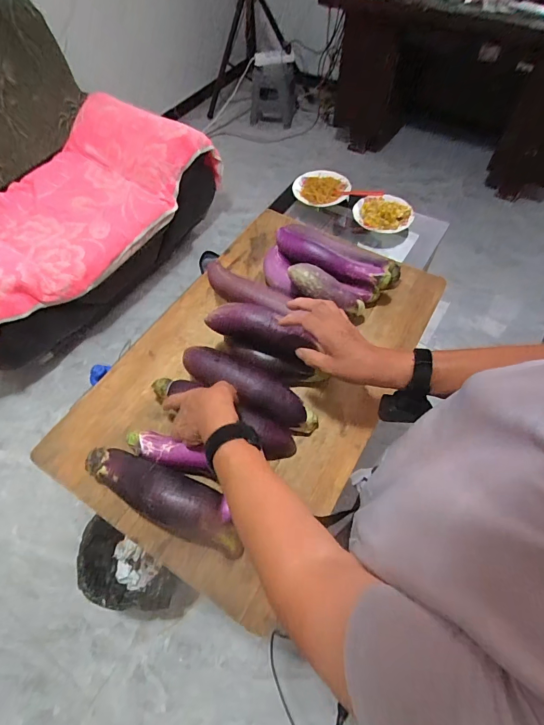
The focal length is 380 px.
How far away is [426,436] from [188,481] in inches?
12.27

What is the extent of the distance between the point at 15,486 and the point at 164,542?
114.6cm

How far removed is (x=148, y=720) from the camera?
1.014 metres

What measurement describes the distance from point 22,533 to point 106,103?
1623mm

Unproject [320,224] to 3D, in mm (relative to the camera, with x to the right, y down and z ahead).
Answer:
(189, -541, 1466)

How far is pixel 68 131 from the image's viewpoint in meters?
1.544

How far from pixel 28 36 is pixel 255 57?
1.406 m

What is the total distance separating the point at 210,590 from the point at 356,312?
466mm

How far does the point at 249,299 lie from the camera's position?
23.84 inches

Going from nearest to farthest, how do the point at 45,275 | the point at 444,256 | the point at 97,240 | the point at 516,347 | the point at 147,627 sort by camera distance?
the point at 516,347, the point at 147,627, the point at 45,275, the point at 97,240, the point at 444,256

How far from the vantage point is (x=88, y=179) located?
155.0 cm

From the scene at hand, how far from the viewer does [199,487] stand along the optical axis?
1.645ft

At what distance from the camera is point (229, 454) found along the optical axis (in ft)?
1.276

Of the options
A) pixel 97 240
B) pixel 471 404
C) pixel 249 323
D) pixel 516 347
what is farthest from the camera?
pixel 97 240

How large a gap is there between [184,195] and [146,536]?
59.81 inches

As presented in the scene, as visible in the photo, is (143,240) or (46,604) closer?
(46,604)

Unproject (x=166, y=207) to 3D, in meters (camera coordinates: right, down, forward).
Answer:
(-0.423, -0.620, 1.502)

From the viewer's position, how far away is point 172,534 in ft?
1.684

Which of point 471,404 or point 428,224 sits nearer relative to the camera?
point 471,404

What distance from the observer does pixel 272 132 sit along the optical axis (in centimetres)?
251.2

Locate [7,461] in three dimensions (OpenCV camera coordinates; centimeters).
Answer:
(-96.9, 36.5, 137.6)

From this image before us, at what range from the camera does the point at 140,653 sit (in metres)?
1.046

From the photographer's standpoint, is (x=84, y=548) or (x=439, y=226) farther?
(x=439, y=226)
